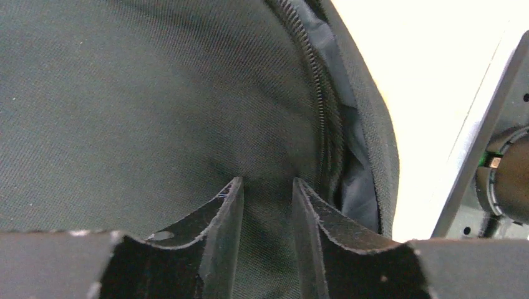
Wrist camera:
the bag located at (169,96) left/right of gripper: left
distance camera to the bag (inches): 5
